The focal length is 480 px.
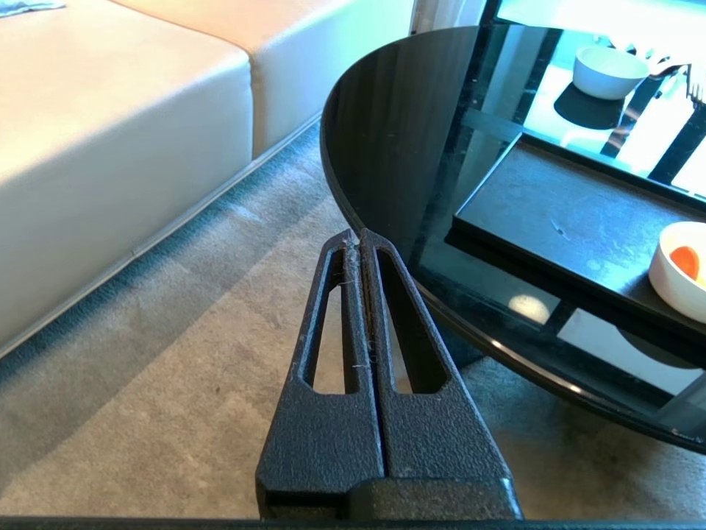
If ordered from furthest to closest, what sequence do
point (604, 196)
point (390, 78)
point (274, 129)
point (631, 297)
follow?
point (274, 129), point (390, 78), point (604, 196), point (631, 297)

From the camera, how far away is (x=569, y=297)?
0.530 m

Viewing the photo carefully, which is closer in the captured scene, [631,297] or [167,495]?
[631,297]

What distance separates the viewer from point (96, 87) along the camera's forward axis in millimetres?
756

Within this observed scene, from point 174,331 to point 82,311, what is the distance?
201mm

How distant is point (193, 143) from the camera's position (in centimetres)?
91.4

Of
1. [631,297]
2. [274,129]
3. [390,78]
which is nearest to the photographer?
[631,297]

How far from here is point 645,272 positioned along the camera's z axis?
1.831 ft

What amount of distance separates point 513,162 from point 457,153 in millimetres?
77

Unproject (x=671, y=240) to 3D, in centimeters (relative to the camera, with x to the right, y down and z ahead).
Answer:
(33.9, -2.6, 53.9)

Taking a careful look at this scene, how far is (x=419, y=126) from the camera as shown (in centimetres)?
74.3

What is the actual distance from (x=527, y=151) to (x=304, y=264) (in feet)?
1.856

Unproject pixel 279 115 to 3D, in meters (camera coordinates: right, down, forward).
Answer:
(-0.175, -0.352, 1.141)

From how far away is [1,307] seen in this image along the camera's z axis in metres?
0.685

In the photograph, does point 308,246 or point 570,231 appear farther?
point 308,246

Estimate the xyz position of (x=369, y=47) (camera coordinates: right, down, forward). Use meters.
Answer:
(0.044, -0.609, 1.370)

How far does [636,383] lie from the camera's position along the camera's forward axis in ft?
1.526

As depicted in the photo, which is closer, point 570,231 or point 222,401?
point 570,231

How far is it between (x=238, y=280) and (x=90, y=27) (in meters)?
0.582

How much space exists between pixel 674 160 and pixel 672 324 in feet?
1.204

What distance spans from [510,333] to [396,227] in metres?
0.178

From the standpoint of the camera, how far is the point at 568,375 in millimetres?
460

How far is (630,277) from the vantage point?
551mm
